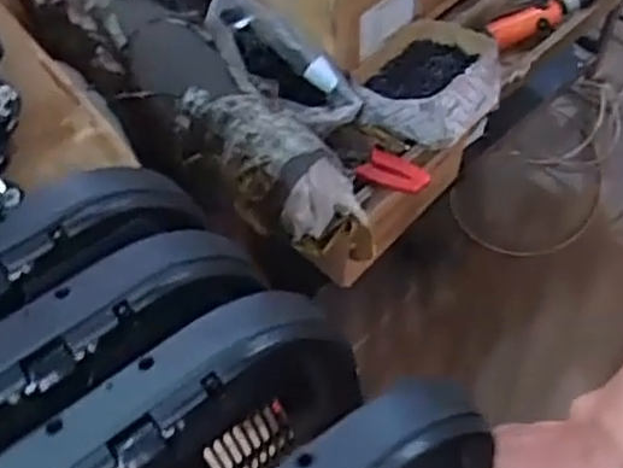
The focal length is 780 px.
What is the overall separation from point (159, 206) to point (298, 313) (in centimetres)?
11.3

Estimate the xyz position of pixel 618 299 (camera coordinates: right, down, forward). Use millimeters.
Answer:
(671, 144, 1640)

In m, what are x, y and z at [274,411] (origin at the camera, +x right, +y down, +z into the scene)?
(-0.019, 0.097, 0.443)

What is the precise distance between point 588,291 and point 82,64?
3.946 ft

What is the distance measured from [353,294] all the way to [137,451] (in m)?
1.105

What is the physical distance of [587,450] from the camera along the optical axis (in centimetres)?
54.0

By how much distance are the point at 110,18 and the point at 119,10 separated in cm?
2.4

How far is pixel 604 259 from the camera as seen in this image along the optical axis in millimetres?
1633

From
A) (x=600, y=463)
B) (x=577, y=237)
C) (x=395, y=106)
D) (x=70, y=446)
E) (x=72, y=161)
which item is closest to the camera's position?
(x=70, y=446)

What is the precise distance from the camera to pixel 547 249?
1603mm

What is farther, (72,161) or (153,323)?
(72,161)

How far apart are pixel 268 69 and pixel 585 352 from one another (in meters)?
1.008

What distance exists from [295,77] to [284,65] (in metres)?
0.031

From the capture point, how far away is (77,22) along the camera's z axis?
80.2 cm

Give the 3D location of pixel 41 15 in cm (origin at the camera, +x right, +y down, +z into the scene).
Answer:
(-27.7, -22.9, 84.0)

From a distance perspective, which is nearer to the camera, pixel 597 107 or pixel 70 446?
pixel 70 446

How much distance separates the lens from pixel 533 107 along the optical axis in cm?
168.8

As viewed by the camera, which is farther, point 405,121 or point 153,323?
point 405,121

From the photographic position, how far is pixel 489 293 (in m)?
1.589

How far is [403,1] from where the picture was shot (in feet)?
3.125

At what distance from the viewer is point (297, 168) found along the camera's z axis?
2.322 ft

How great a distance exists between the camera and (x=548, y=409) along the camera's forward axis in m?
1.639

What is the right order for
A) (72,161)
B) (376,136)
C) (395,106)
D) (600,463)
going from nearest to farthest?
(600,463) → (72,161) → (395,106) → (376,136)
